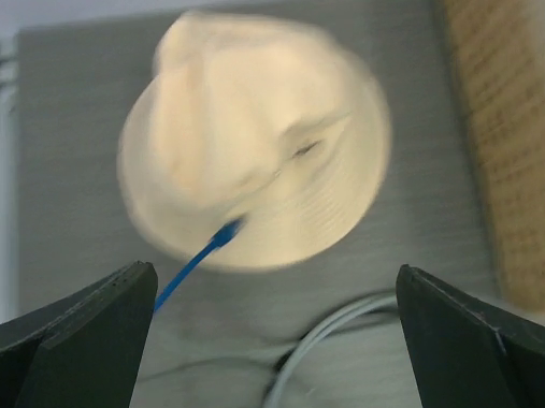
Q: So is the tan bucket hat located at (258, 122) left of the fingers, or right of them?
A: Hmm, left.
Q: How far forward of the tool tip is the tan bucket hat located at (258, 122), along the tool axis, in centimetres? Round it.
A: Around 16 centimetres to go.
